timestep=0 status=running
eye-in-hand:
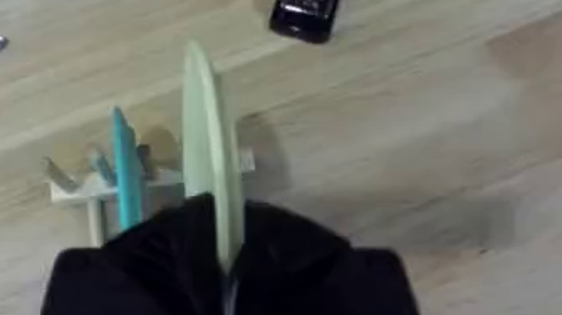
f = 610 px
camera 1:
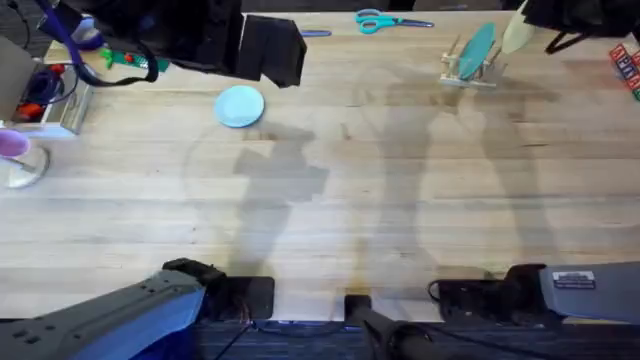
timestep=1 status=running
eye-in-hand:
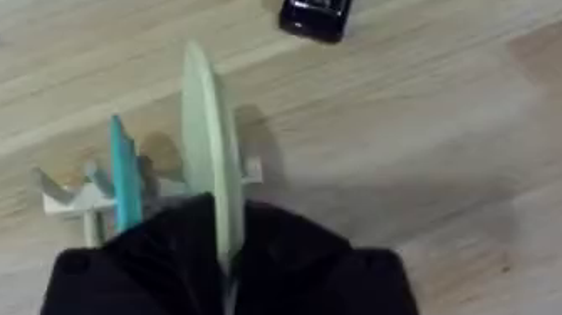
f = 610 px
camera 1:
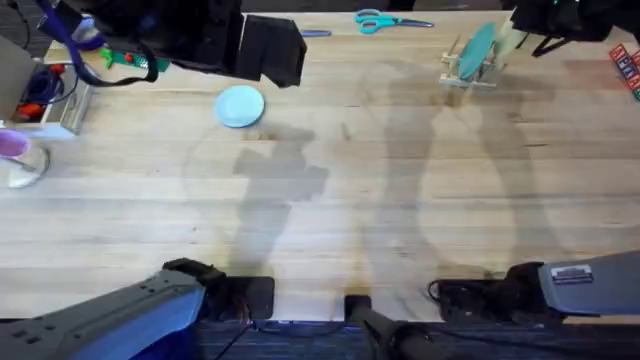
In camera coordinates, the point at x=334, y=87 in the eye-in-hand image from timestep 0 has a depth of 41 cm.
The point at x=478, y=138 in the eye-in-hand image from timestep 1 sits 38 cm from the camera.
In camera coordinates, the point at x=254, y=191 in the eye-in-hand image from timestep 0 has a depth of 39 cm.
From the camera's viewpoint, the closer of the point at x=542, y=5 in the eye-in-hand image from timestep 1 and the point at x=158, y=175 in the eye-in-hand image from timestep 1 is the point at x=158, y=175 in the eye-in-hand image from timestep 1.
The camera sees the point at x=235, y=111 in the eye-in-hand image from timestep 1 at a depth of 38 cm.
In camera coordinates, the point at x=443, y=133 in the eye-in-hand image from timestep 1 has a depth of 38 cm.
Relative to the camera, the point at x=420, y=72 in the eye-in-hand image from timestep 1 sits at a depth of 39 cm.
